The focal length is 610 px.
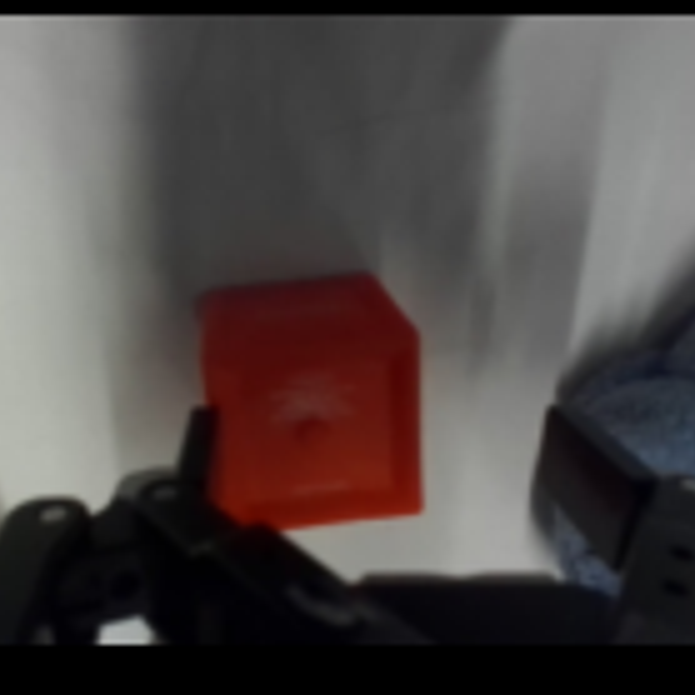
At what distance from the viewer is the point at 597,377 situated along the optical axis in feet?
0.746

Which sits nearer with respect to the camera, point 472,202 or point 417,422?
point 417,422

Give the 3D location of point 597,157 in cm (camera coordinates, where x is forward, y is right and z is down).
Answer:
(20.0, 7.8, -6.0)

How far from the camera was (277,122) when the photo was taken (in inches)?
7.07

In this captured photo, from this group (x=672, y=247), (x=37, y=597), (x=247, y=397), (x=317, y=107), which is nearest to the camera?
(x=37, y=597)

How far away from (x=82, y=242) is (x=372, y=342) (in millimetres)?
98

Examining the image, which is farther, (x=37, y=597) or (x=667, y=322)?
(x=667, y=322)

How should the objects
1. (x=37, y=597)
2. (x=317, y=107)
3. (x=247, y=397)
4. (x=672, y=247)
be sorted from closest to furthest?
1. (x=37, y=597)
2. (x=247, y=397)
3. (x=317, y=107)
4. (x=672, y=247)

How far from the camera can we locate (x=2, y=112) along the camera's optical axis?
165 mm

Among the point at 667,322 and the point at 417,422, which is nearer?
the point at 417,422

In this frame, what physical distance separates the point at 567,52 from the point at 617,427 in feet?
0.381

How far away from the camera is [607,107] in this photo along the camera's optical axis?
19.5 cm

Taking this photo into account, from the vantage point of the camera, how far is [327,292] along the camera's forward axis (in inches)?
7.52

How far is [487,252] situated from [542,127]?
4.1cm

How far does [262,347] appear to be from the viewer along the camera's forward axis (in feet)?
0.532

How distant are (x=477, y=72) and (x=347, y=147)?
0.044m

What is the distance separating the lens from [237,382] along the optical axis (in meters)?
0.157

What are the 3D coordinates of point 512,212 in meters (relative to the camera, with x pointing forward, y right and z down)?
(0.202, 0.053, -0.044)

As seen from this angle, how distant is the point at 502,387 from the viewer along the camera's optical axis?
0.227 m

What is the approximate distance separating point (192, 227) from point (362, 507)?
3.95 inches

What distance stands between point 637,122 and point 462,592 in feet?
0.555

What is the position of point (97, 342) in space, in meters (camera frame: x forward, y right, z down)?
(0.195, -0.084, -0.002)

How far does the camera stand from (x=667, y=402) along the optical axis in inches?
7.72
